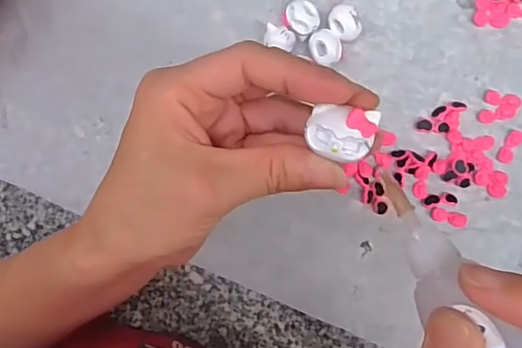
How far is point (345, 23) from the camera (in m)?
0.372
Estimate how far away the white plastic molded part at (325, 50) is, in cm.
38.6
